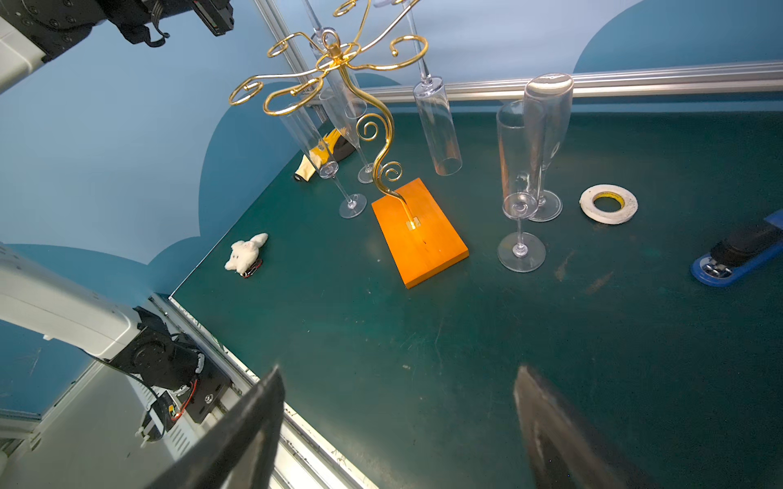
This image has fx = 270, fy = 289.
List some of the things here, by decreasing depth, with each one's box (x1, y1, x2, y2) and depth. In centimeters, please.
1. white plush toy: [225, 233, 268, 275], 62.3 cm
2. clear champagne flute: [281, 108, 367, 219], 48.7 cm
3. white tape roll: [580, 184, 638, 225], 41.9 cm
4. clear champagne flute: [406, 11, 462, 176], 37.3 cm

